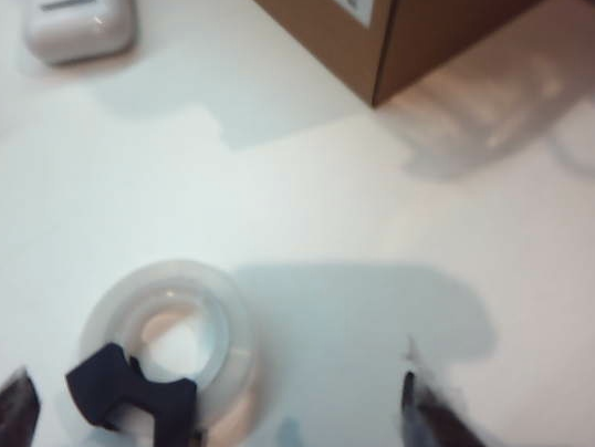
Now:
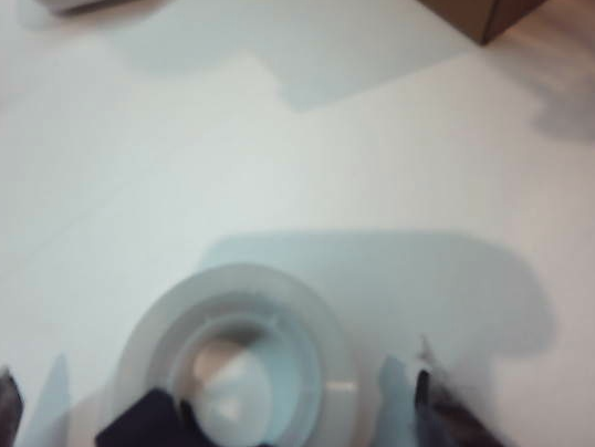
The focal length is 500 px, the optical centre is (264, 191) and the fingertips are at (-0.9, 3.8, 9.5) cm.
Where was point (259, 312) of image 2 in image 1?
[190, 293]
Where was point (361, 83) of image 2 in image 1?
[282, 131]
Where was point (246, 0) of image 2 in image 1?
[200, 62]
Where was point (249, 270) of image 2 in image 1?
[185, 264]
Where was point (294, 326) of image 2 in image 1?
[214, 304]
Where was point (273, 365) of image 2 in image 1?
[199, 331]
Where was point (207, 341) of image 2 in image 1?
[152, 313]
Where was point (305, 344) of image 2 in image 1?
[220, 316]
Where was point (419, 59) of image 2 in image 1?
[327, 114]
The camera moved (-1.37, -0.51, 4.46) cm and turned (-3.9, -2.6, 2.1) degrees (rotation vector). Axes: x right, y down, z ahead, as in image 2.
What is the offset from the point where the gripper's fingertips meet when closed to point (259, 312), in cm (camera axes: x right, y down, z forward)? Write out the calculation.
Match in image 1: (190, 293)
Lens distortion: small
Without the rotation = (190, 293) rotated by (3.9, 2.6, -2.1) degrees = (217, 260)
Shift in y = 260 - 312 = -52 px
Pixels from centre = 260 - 191 = 69 px
Depth = (focal length · move down - pixels from centre · move ahead) / shift = (500 · (-0.51) - 69 · 4.46) / (-52) = (-255 - 307.74) / (-52) = -562.74 / (-52) = 10.8 cm
Right of the camera = (x - centre x) · depth / focal length = (259 - 264) · 10.8 / 500 = -0.1 cm
Down from the camera = (y - centre y) · depth / focal length = (312 - 191) · 10.8 / 500 = 2.6 cm
From the fingertips = (right, down, depth) - fingertips = (-0.1, 2.6, 10.8) - (-0.9, 3.8, 9.5) = (0.8, -1.2, 1.3) cm
Between the fingers? no
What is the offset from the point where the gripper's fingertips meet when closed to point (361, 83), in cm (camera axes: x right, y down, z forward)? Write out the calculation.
Match in image 1: (282, 131)
Lens distortion: small
Without the rotation = (282, 131) rotated by (3.9, 2.6, -2.1) degrees = (302, 95)
Shift in x = 302 - 361 = -59 px
Pixels from centre = 302 - 264 = 38 px
Depth = (focal length · move right - pixels from centre · move ahead) / shift = (500 · (-1.37) - 38 · 4.46) / (-59) = (-685 - 169.48) / (-59) = -854.48 / (-59) = 14.5 cm
Right of the camera = (x - centre x) · depth / focal length = (361 - 264) · 14.5 / 500 = 2.8 cm
Down from the camera = (y - centre y) · depth / focal length = (83 - 191) · 14.5 / 500 = -3.1 cm
From the fingertips = (right, down, depth) - fingertips = (2.8, -3.1, 14.5) - (-0.9, 3.8, 9.5) = (3.7, -6.9, 5.0) cm
Between the fingers? no
